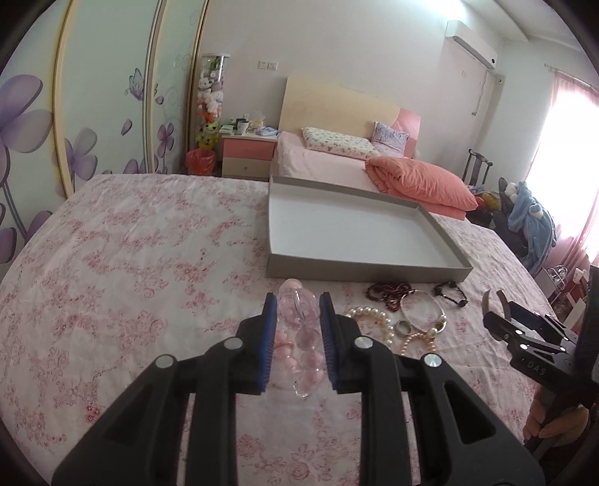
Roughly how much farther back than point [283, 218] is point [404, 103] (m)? 1.61 m
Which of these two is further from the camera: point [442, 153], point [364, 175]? point [442, 153]
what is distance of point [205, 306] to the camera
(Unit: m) 0.21 m
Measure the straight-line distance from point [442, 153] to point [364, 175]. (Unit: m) 1.74 m
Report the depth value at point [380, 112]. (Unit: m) 1.96 m
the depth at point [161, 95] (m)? 1.13 m
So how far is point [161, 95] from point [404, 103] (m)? 2.30 m
